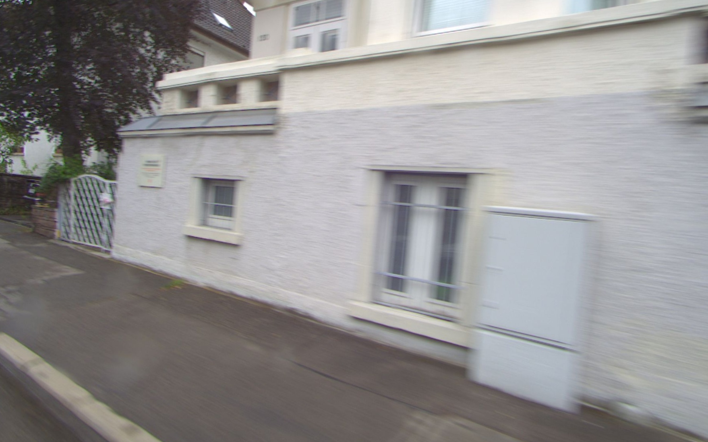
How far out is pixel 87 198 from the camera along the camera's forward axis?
28.1 feet

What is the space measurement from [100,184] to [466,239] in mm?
7946

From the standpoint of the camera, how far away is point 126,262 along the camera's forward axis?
22.4 ft

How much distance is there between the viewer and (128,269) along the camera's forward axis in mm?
6367

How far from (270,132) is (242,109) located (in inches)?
33.2

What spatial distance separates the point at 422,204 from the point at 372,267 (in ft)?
2.73

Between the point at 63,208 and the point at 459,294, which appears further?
the point at 63,208

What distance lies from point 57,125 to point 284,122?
6.05m

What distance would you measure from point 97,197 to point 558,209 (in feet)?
26.0

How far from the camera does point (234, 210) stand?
5599mm

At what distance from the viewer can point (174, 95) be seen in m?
6.40

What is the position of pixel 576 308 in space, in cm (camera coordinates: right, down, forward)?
(164, 62, 287)

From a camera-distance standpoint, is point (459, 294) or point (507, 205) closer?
point (507, 205)

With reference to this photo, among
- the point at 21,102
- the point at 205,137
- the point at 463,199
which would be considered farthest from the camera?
the point at 21,102

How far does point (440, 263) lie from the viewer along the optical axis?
4225 mm

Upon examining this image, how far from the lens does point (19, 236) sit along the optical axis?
8385mm

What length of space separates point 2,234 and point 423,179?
922 cm

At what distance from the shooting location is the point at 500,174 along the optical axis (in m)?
3.51

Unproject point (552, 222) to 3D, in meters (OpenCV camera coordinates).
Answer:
(1.51, 0.01, 2.98)

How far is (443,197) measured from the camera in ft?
13.2

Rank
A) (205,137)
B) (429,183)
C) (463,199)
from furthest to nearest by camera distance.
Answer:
1. (205,137)
2. (429,183)
3. (463,199)

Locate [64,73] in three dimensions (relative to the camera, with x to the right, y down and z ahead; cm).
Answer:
(-616, -303, 867)

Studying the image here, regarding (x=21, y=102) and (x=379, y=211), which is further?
(x=21, y=102)
